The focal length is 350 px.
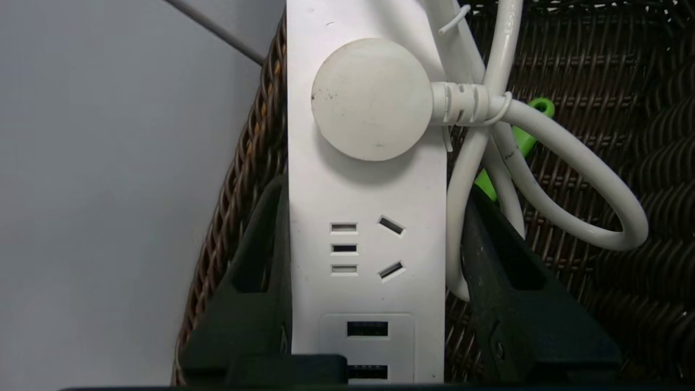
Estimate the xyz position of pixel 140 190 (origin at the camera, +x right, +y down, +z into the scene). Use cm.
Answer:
(-8.5, -0.3, 14.4)

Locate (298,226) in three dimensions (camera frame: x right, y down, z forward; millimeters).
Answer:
(-20, 12, 143)

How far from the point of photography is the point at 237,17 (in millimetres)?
157

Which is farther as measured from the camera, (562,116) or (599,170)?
(562,116)

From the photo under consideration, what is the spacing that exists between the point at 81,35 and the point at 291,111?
0.074m

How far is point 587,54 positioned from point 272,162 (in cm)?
17.8

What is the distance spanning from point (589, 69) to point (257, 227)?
0.623 ft

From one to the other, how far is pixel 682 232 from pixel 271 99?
0.168m

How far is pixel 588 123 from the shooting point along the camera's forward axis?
181 mm

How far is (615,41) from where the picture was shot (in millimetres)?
181

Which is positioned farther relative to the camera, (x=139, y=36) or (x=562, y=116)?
(x=562, y=116)

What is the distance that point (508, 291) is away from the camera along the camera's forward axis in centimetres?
10.6

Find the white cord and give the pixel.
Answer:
(586, 179)

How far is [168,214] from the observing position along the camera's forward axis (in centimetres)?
15.6

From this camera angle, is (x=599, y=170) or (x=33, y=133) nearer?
(x=33, y=133)

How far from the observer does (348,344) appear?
0.475 ft

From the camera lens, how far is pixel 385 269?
0.143 m

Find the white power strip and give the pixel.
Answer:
[369,206]

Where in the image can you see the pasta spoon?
[520,136]

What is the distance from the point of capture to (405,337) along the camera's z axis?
0.475 ft
